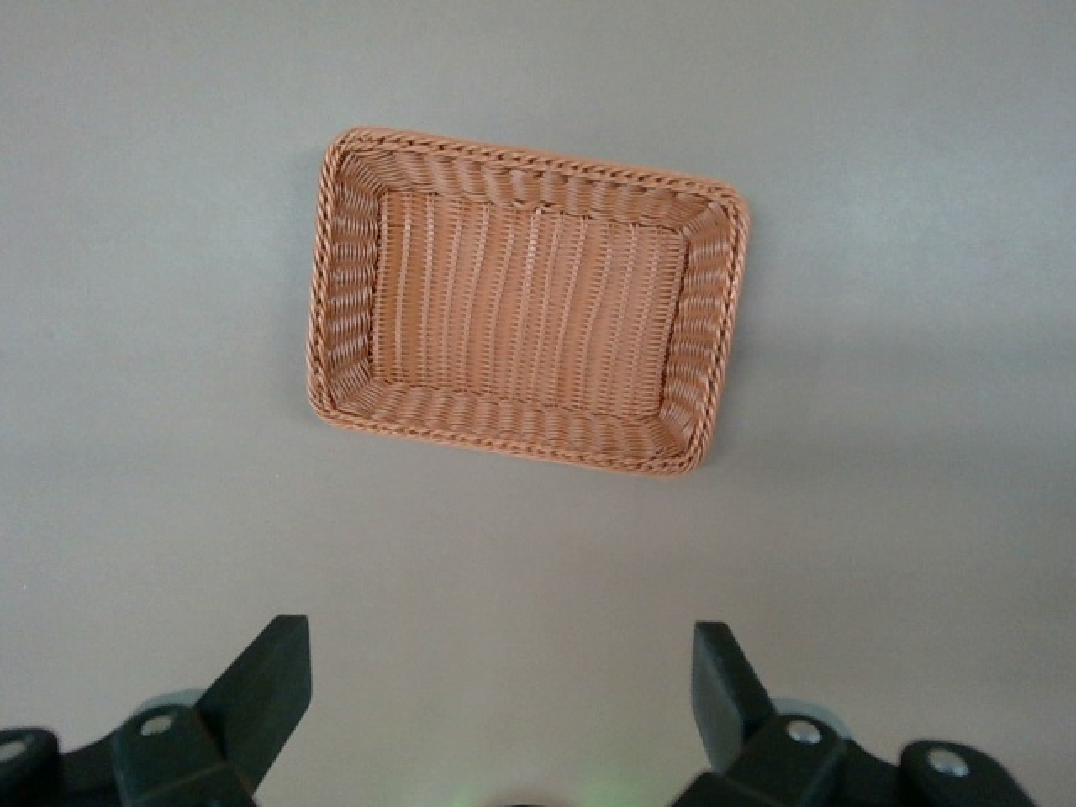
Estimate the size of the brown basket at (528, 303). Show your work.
Actual span ~ 34.2 cm
Opposite edges: (315, 270), (730, 335)
Span in pixels = sqrt((730 - 315)**2 + (335 - 270)**2) = 420 px
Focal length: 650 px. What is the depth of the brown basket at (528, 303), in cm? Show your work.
Distance = focal length * actual span / span in pixels = 650 * 34.2 / 420 = 52.9 cm
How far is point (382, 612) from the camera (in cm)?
65.6
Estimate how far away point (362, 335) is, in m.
0.59
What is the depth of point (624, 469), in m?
0.56
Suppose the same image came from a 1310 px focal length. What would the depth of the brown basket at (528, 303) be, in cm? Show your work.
Distance = focal length * actual span / span in pixels = 1310 * 34.2 / 420 = 106.7 cm
